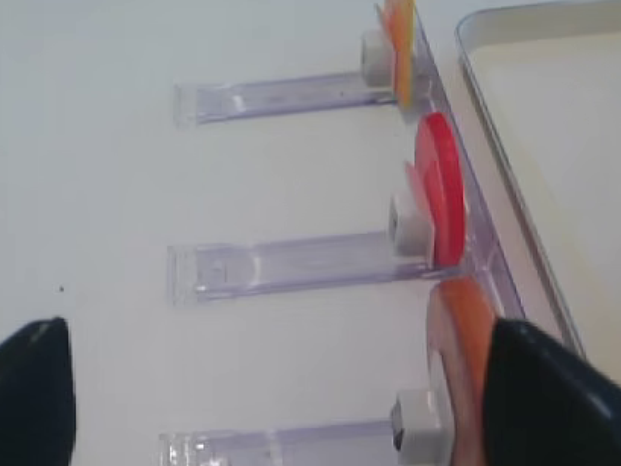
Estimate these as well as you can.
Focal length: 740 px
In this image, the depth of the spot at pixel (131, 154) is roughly 0.485 m.
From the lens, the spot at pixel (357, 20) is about 0.568 m away.
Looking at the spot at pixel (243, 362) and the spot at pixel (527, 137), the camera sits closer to the spot at pixel (243, 362).
